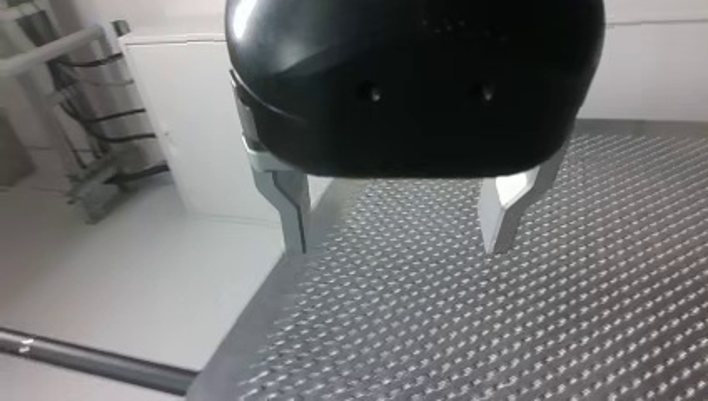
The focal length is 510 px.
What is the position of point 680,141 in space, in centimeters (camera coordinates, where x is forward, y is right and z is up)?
(75.3, 47.4, 11.1)

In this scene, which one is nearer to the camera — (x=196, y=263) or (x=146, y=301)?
(x=146, y=301)

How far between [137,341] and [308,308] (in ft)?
3.799

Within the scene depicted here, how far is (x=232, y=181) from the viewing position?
6.055 ft

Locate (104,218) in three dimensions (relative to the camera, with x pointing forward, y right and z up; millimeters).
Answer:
(2140, -1072, -7)

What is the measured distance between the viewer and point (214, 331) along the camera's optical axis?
150.9cm

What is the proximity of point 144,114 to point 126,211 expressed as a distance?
1.374ft

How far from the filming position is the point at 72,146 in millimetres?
2080

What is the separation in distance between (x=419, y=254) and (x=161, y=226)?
1670 millimetres

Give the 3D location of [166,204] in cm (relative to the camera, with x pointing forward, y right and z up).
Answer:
(217.8, -82.9, 5.0)

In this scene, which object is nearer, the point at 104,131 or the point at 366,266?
the point at 366,266

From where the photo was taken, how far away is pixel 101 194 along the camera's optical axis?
84.13 inches

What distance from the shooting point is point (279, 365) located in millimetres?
502

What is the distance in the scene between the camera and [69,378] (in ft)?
4.736

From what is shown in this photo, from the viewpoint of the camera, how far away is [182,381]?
1.767ft

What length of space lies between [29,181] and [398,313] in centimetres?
259.5

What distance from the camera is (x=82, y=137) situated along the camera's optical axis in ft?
7.011

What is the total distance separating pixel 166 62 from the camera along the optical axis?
1633mm

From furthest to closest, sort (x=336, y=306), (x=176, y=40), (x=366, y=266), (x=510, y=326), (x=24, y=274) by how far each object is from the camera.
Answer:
(x=24, y=274) > (x=176, y=40) > (x=366, y=266) > (x=336, y=306) > (x=510, y=326)

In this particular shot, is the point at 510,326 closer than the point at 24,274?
Yes

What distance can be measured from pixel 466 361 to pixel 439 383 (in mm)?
35

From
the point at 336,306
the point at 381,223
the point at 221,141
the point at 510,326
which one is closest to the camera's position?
the point at 510,326

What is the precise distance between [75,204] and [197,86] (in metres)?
0.886
